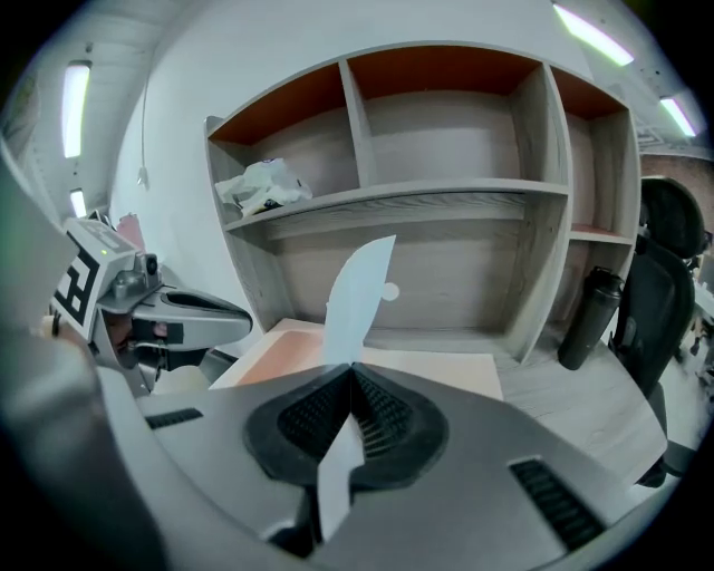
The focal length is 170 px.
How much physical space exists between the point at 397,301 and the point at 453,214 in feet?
0.770

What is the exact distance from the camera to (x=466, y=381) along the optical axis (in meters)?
0.260

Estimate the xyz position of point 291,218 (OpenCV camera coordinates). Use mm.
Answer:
(-152, -156, 373)

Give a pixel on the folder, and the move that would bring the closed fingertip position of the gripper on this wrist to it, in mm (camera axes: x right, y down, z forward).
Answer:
[285,349], offset (-155, 99, 251)

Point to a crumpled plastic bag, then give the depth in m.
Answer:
(262, 184), 0.239 m

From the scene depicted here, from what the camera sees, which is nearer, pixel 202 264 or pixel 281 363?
pixel 281 363

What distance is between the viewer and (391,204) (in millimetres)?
305

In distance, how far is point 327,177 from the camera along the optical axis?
1.080 feet

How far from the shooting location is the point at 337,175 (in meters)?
0.322

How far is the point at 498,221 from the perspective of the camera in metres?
0.268

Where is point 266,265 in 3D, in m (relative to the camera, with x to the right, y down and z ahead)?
(-0.238, -0.046, 0.418)

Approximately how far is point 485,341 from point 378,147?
490 mm

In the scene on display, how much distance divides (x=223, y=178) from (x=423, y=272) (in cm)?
49.3

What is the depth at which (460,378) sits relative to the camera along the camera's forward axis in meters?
0.270

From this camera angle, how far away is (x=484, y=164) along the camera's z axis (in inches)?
9.27

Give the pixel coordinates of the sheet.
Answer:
(359,293)

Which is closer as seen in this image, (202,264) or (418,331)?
(418,331)

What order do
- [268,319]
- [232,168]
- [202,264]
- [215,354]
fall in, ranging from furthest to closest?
[215,354]
[202,264]
[268,319]
[232,168]

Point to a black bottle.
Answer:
(586,318)

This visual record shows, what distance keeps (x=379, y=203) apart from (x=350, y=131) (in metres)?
0.169

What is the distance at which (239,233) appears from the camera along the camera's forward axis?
336mm
